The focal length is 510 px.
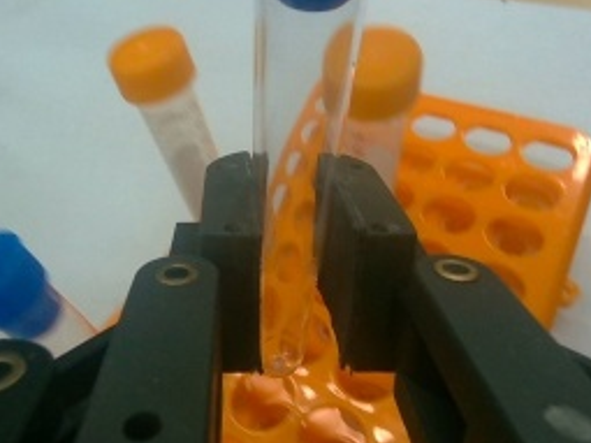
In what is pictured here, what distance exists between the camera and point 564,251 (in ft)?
0.572

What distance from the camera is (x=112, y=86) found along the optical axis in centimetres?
35.1

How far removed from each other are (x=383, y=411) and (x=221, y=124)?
0.214 meters

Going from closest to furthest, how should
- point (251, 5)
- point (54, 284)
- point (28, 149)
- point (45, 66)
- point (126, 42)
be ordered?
point (126, 42), point (54, 284), point (28, 149), point (45, 66), point (251, 5)

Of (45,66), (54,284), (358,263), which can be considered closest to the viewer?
(358,263)

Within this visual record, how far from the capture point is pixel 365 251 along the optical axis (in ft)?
0.245

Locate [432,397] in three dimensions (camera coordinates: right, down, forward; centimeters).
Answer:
(2.0, 2.6, 7.7)

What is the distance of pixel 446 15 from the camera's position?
1.211ft

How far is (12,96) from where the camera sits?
1.166 ft

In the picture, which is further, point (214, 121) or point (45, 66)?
point (45, 66)

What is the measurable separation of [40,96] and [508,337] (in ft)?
1.231

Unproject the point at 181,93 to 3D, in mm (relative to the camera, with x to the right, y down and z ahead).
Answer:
(-30, -33, 129)

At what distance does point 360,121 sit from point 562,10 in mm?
321

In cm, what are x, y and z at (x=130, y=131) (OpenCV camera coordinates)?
(-10.7, -5.8, 31.6)

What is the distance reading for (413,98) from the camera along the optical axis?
4.56 inches

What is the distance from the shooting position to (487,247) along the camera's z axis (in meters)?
0.177

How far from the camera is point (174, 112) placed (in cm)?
13.2

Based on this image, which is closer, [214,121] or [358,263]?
[358,263]

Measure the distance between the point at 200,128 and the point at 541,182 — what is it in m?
0.130

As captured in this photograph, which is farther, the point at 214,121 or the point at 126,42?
the point at 214,121

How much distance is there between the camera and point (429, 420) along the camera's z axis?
0.243 ft

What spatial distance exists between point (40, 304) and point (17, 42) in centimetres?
40.7

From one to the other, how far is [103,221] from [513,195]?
0.199 meters
